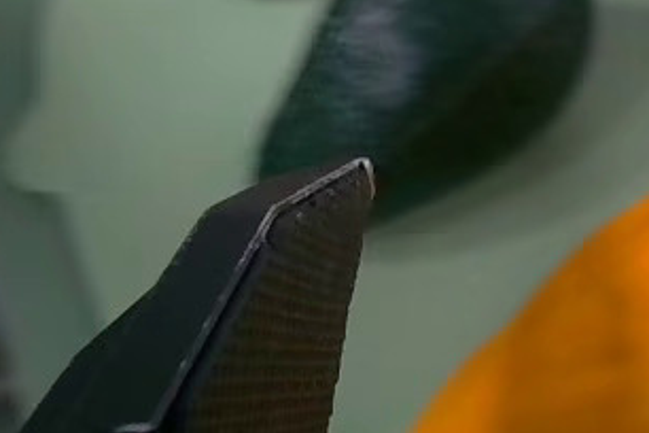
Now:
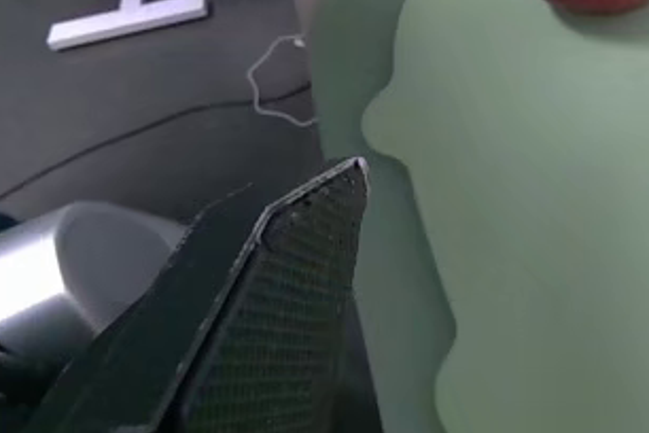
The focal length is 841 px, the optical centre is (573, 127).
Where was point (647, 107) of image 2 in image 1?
hidden
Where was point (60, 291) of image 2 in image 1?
out of view
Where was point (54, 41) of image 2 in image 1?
out of view
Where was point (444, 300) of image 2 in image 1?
hidden
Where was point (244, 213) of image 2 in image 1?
on the gripper
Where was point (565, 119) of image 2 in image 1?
[239, 106]
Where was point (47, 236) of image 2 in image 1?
out of view
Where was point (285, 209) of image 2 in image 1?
on the gripper
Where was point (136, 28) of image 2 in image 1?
out of view
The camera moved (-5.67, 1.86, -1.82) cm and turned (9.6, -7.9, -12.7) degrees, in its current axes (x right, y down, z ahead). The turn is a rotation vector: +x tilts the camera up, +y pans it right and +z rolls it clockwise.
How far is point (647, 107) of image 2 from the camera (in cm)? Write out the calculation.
In image 1: hidden, so can't triangulate
Estimated depth ≈ 25.4 cm
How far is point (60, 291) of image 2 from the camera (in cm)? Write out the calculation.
In image 1: out of view, so can't triangulate
Estimated depth ≈ 37.2 cm
